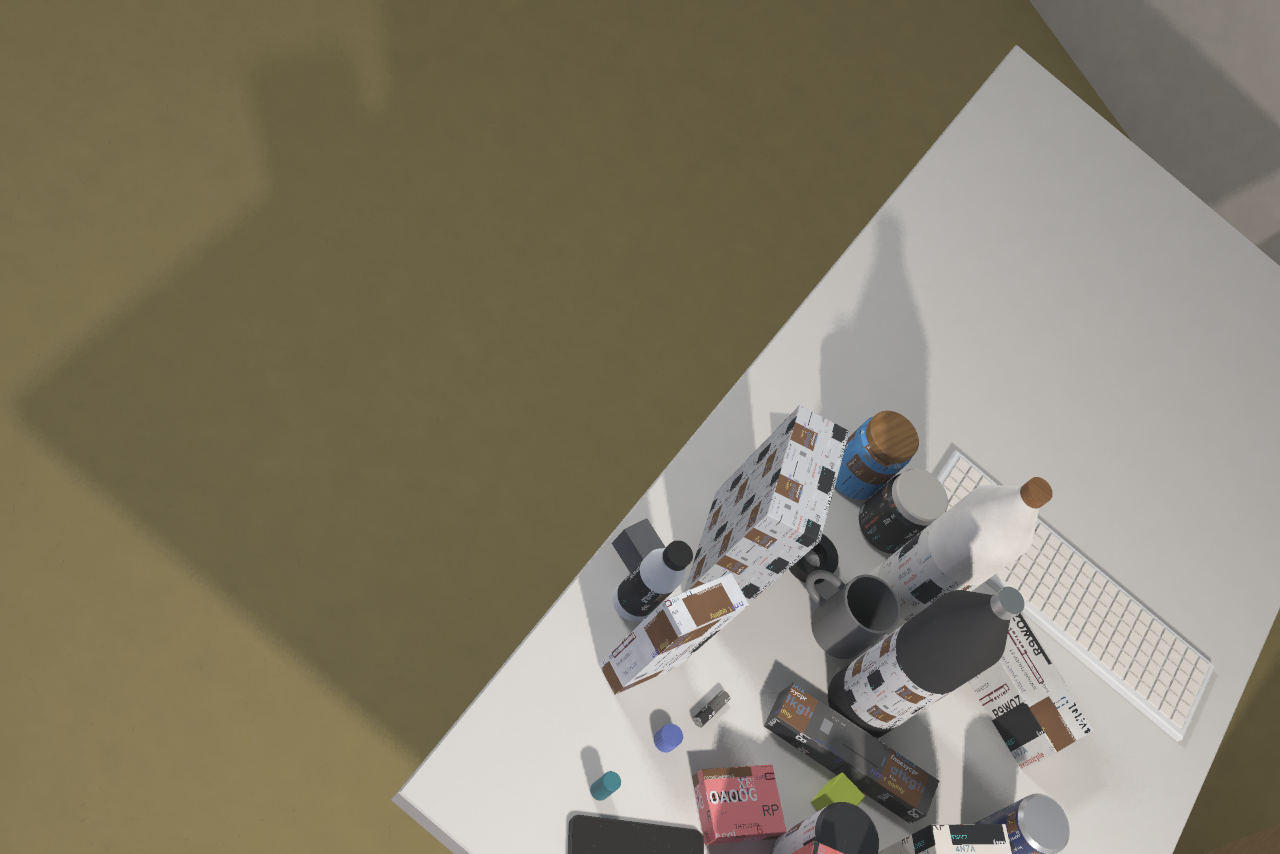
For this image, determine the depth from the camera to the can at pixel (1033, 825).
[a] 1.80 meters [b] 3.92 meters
a
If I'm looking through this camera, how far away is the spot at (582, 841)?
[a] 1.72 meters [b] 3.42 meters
a
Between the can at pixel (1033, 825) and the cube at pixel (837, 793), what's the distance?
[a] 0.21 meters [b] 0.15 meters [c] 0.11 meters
a
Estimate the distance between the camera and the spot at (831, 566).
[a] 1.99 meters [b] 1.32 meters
a
